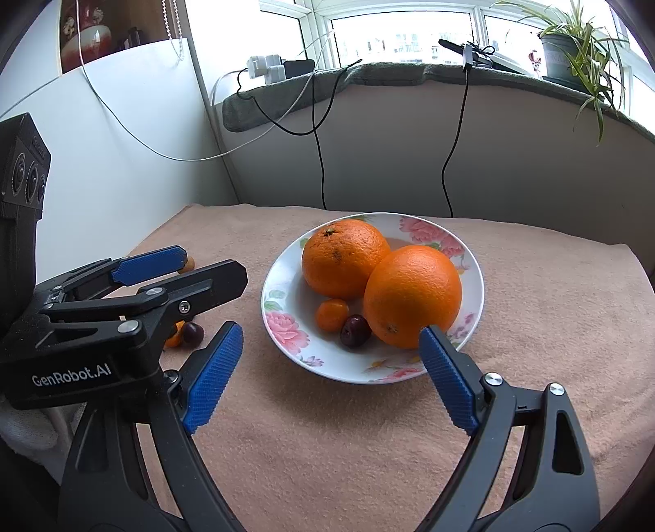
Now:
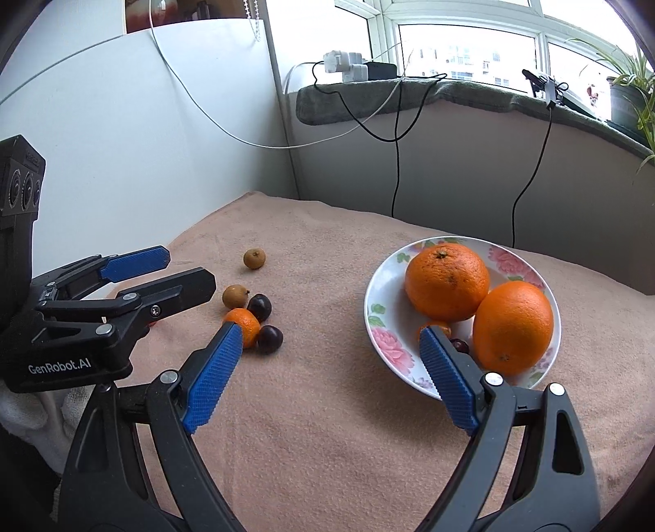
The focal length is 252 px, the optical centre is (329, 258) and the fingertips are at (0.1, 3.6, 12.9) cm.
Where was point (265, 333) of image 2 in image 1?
[186, 330]
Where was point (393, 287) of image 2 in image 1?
[296, 272]
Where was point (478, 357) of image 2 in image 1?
[373, 332]
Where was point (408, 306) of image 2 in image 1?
[308, 288]
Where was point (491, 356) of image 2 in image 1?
[379, 329]
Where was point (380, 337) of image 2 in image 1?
[274, 320]
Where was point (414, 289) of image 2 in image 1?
[306, 270]
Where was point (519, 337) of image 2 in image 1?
[401, 304]
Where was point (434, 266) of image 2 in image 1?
[319, 244]
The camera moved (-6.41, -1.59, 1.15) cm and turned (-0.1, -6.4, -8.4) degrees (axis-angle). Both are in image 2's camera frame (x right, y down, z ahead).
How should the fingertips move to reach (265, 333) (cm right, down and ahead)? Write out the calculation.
In image 1: (186, 330)
Lens distortion: too large to triangulate
Depth by eye ≈ 20.2 cm
Right of the camera ≈ -5.5 cm
Down from the camera ≈ 6.4 cm
From the fingertips = (right, down, depth) - fingertips = (-5.5, 6.4, 20.2) - (0.1, 3.6, 12.9) = (-5.6, 2.8, 7.3) cm
Would closing now pinch that exact spot? no
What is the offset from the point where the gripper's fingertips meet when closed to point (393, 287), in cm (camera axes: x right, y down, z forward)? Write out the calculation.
In image 1: (296, 272)
Lens distortion: small
With the camera's turn undone = (296, 272) rotated by (0.1, 6.4, 8.4) degrees = (323, 269)
Disparity in x = 323 - 393 = -70 px
Pixels from centre = 323 - 329 = -6 px
Depth = (focal length × move right - pixels from centre × move ahead) / disparity = (252 × (-6.41) - (-6) × 1.15) / (-70) = (-1615.32 - (-6.9)) / (-70) = -1608.42 / (-70) = 23.0 cm
Right of the camera ≈ 6.0 cm
Down from the camera ≈ 2.7 cm
From the fingertips = (right, down, depth) - fingertips = (6.0, 2.7, 23.0) - (0.1, 3.6, 12.9) = (5.9, -0.9, 10.1) cm
Would closing now pinch that exact spot? no
